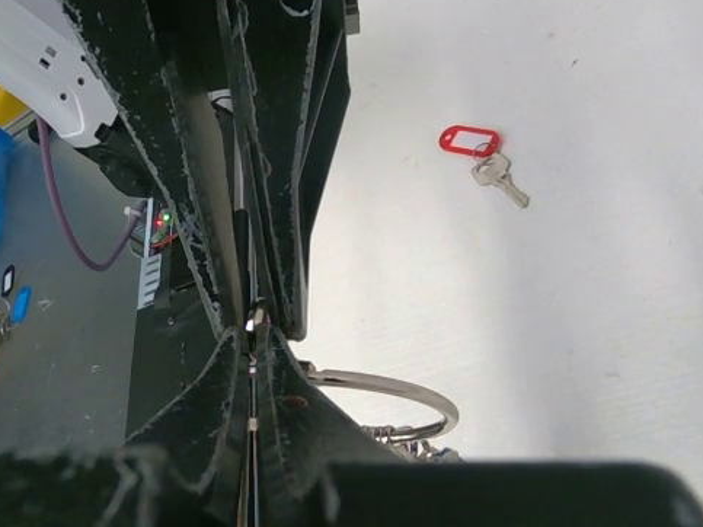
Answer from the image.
Does the gap between the lens and pixel 163,406 exceed 9 in? Return a boolean.
True
i need the depth for pixel 137,419
Around 20.8 in
For this image, determine the depth of pixel 489,367.
Around 16.0 in
Between pixel 163,406 and pixel 137,419, how far is it?
Around 1.2 in
